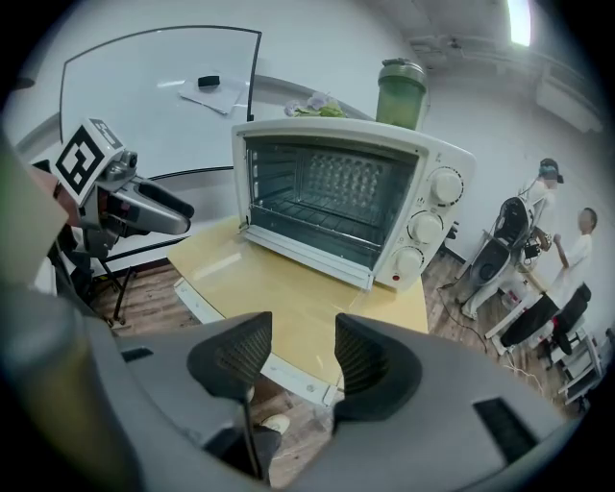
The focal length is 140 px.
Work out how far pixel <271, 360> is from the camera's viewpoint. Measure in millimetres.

I'd say 157 mm.

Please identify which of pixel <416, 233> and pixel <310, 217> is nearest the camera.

Pixel <416, 233> is closer.

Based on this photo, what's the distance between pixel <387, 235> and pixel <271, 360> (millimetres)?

Around 262 mm.

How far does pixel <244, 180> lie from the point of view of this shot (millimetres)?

I'd say 303 mm.

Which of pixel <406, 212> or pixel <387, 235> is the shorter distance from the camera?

I'd say pixel <406, 212>.

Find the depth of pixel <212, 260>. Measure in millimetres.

I'd say 292 mm.

